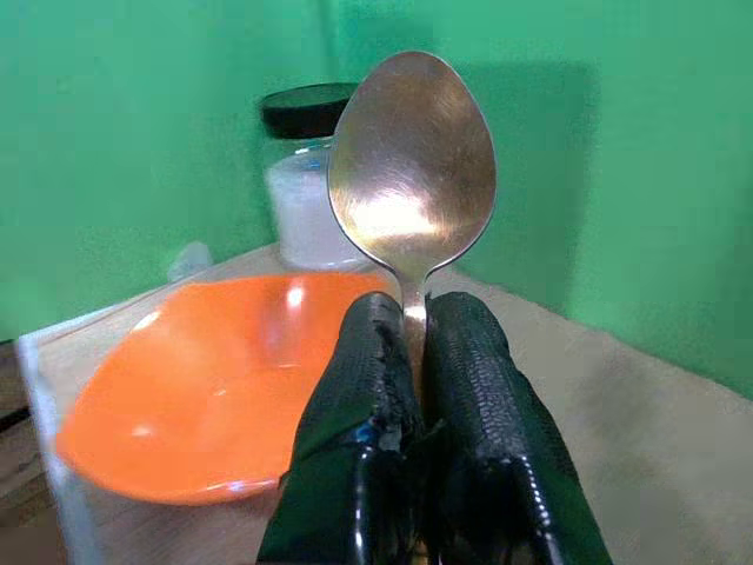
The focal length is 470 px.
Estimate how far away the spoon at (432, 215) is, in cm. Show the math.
True size: about 3.7 cm
Edge pixels: (360, 248), (494, 187)
Size in the image = sqrt((494 - 360)^2 + (248 - 187)^2) = 147 px
Depth = focal length * true size / size in the image = 470 * 3.7 / 147 = 11.8 cm
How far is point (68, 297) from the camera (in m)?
0.420
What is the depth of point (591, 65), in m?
0.280
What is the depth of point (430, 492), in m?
0.066
